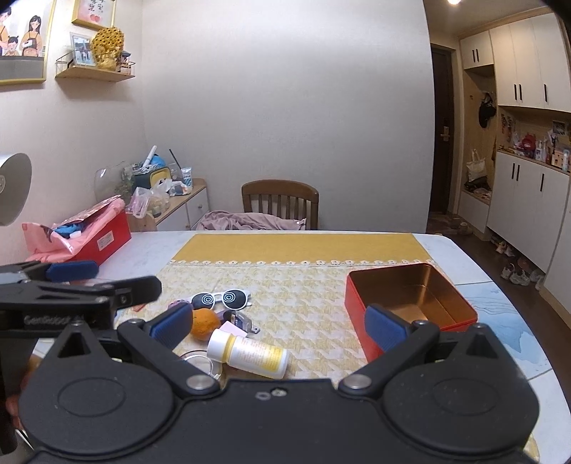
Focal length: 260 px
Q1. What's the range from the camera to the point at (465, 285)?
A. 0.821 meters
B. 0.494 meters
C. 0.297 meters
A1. B

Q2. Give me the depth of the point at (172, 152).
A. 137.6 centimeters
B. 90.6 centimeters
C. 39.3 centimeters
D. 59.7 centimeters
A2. A

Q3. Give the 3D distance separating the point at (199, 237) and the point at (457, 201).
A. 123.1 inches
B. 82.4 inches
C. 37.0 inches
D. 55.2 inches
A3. A

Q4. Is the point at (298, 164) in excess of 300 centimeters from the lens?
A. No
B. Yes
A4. A

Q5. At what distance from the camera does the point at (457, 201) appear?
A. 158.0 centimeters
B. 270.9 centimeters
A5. B

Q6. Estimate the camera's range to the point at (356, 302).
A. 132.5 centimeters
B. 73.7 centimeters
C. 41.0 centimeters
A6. C

